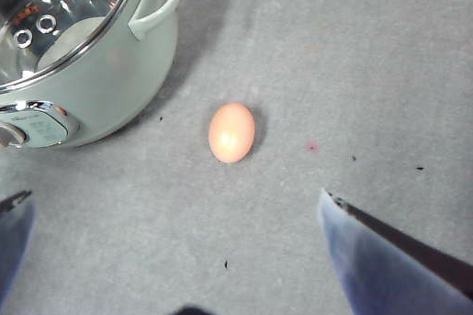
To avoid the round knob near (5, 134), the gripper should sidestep right.
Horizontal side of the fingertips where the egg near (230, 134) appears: right
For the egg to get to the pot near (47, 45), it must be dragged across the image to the left.
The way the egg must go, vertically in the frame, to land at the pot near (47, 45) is up.
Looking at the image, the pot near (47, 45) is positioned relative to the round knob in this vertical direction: up.
